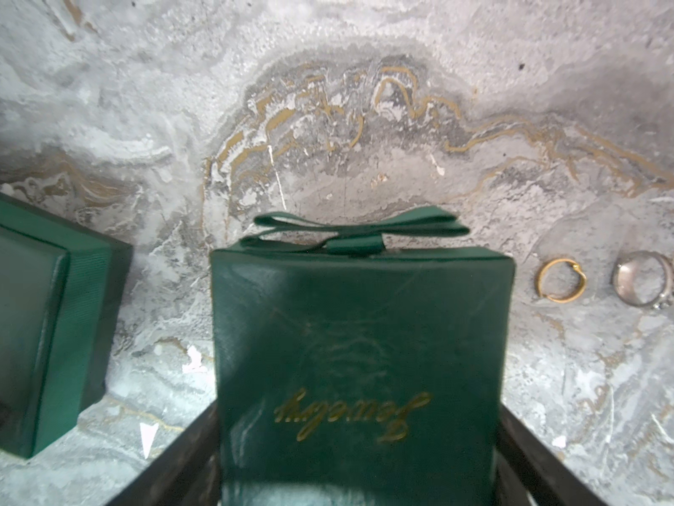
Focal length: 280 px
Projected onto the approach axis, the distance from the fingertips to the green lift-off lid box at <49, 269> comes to 25 mm.
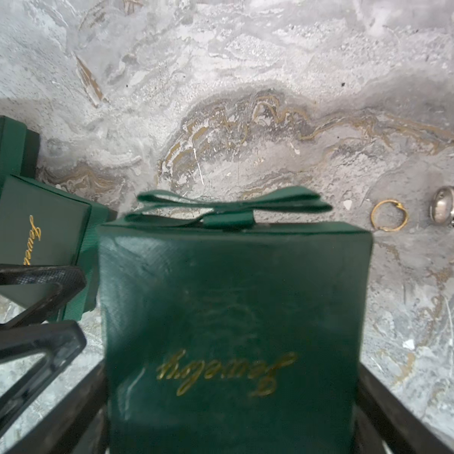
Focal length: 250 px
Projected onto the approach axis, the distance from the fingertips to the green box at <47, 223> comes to 102 mm.
